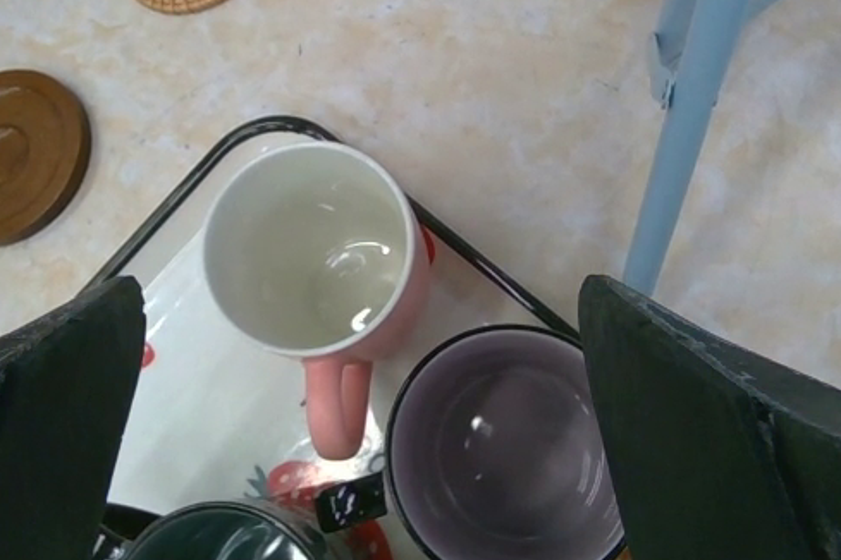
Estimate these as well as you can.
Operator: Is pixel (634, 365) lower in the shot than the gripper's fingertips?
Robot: Yes.
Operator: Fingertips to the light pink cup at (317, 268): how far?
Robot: roughly 22.2 cm
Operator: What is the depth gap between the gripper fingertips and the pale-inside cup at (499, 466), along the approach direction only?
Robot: Around 3.9 cm to go.
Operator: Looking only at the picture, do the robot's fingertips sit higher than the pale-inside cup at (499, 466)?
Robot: Yes.
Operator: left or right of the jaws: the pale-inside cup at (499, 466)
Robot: Going by the photo, right.
